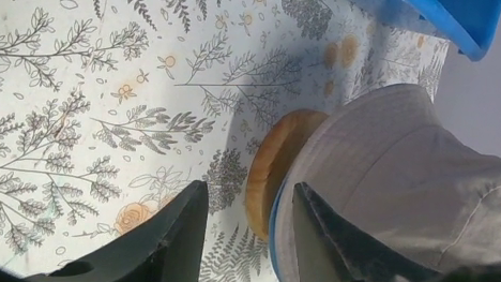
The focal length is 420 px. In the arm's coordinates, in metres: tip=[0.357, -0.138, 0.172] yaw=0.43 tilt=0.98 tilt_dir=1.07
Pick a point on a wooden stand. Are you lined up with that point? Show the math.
Wooden stand: pixel (267, 172)
Where the gripper would land if it went straight down: (43, 104)
Gap right in the picture ≈ 0.183 m
Gap up in the picture ≈ -0.104 m
Picture right, in the arm's axes = (cos(yaw), sin(yaw)) = (cos(0.43), sin(0.43)) = (0.909, 0.417)
Picture up, in the arm's axes = (-sin(yaw), cos(yaw)) = (-0.417, 0.909)
Move = gap right * picture right + gap up * picture up = 0.183 * (0.909, 0.417) + (-0.104) * (-0.417, 0.909) = (0.210, -0.018) m
Target = tip + move = (0.357, -0.138) + (0.210, -0.018) = (0.567, -0.156) m
Distance to move = sqrt(0.210^2 + (-0.018)^2) = 0.211 m
Lined up (within 0.02 m)? 0.211 >= 0.02, so no
